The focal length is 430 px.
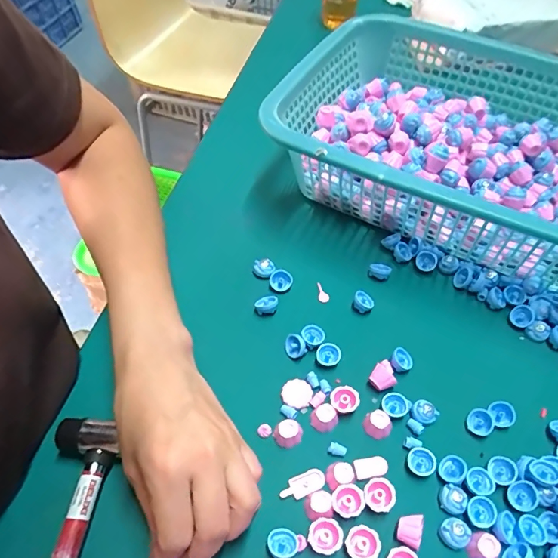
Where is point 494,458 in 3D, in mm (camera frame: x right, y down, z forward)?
(153, 127, 281)

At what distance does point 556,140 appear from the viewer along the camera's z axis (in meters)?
0.48

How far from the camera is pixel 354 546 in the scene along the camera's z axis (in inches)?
9.66

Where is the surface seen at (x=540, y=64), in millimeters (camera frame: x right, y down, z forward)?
(279, -225, 470)

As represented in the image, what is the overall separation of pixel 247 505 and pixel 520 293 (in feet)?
0.96

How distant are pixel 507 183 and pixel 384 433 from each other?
1.014 ft

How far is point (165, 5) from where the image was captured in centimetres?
130.8

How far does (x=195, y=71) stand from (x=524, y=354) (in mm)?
1339

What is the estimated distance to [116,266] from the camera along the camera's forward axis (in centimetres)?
31.3

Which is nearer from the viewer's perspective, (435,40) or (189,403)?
(189,403)

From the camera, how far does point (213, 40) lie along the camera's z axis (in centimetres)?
139.5

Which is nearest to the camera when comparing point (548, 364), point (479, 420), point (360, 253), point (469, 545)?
point (469, 545)

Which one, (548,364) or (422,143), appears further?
(422,143)

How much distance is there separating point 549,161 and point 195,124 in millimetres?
1425

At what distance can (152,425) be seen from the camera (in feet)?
0.78

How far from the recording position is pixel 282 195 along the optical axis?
1.552 ft

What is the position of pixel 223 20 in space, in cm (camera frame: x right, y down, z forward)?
(-15.0, -72.9, 136.5)

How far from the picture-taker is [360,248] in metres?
0.42

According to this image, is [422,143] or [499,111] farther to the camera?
[499,111]

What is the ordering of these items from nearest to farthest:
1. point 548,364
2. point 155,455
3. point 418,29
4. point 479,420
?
point 155,455 → point 479,420 → point 548,364 → point 418,29

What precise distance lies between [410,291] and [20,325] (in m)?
0.30

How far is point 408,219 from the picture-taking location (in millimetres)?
390

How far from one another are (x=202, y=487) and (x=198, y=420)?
0.122 ft
